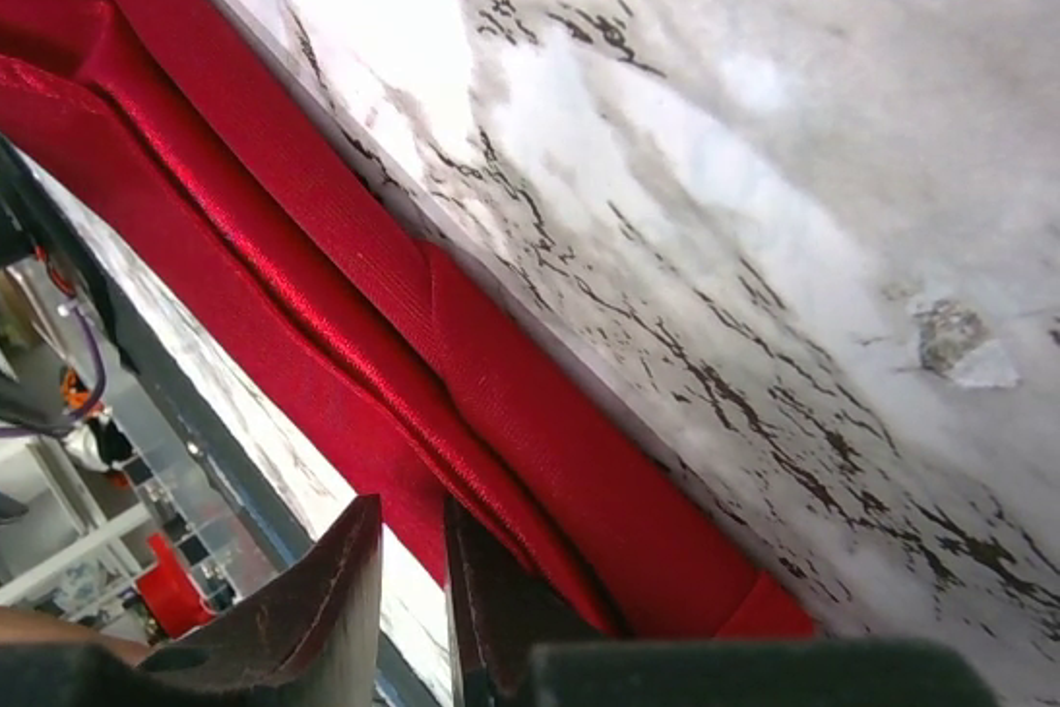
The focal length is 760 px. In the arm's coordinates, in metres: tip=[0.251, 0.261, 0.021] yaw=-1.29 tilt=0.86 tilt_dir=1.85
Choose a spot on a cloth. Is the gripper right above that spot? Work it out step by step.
Cloth: at (84, 49)
Going straight down, the gripper lands at: (417, 510)
Error right in the picture ≈ -0.087 m
Error up in the picture ≈ 0.063 m
Picture right, in the arm's axes = (cos(yaw), sin(yaw)) = (cos(-1.29), sin(-1.29)) = (0.277, -0.961)
Picture up, in the arm's axes = (-sin(yaw), cos(yaw)) = (0.961, 0.277)
Move = error right * picture right + error up * picture up = -0.087 * (0.277, -0.961) + 0.063 * (0.961, 0.277) = (0.036, 0.101) m
Goal = tip + move = (0.251, 0.261) + (0.036, 0.101) = (0.287, 0.362) m
Length of the move = sqrt(0.036^2 + 0.101^2) = 0.107 m
Lined up (within 0.02 m)? 0.107 >= 0.02, so no
